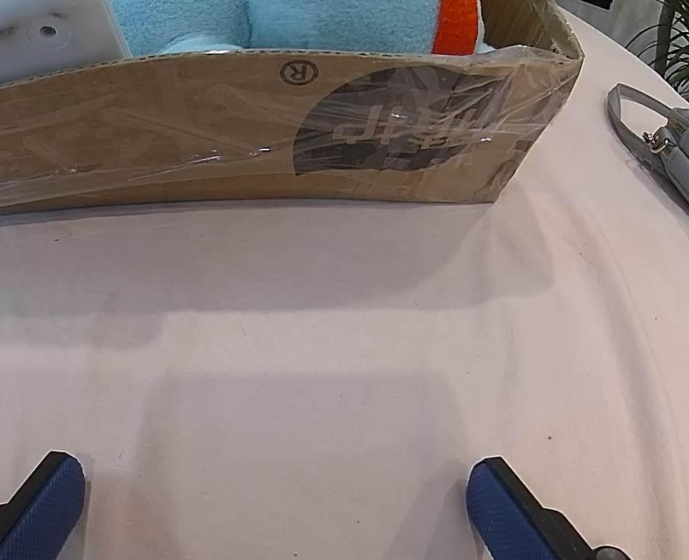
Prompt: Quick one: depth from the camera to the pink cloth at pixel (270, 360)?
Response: Its depth is about 14.2 centimeters.

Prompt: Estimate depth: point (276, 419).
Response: About 13.4 centimeters.

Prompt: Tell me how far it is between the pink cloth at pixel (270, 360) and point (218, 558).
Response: About 6.3 centimeters, straight-line.

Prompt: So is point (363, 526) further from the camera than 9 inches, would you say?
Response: No.

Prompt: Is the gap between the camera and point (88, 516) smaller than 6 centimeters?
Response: No.

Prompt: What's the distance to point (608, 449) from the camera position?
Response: It's about 13.7 centimeters away.

